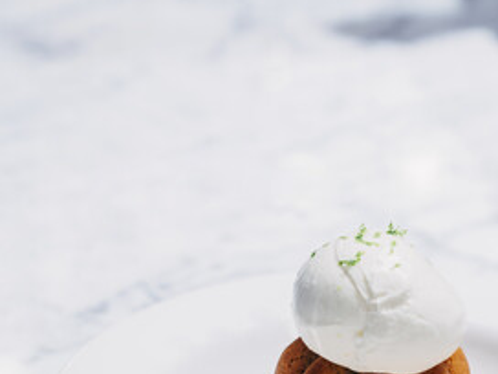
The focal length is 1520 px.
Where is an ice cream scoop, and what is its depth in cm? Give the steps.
Position in the image: (376, 305)
Endpoints: (297, 275), (460, 336)
Apparent span = √((460 - 297)² + (336 - 275)²) = 174 px
True span ≈ 6.0 cm
Depth = focal length · true span / apparent span = 1520 · 6.0 / 174 = 52.4 cm
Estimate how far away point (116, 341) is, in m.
0.584
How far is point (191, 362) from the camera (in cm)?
60.1
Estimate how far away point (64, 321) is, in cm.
70.9
